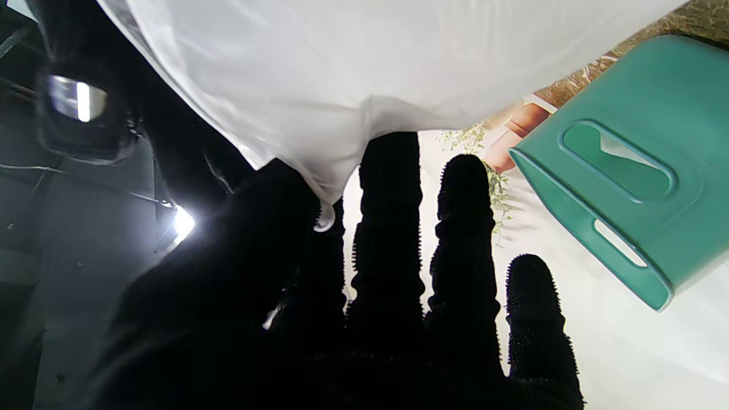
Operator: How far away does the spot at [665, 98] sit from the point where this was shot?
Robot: 8.7 inches
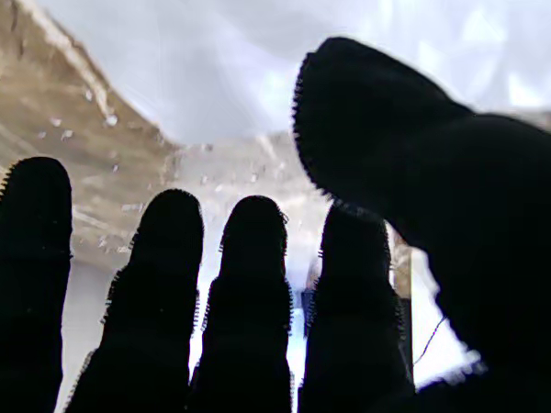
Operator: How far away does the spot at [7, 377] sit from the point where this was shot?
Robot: 3.4 inches
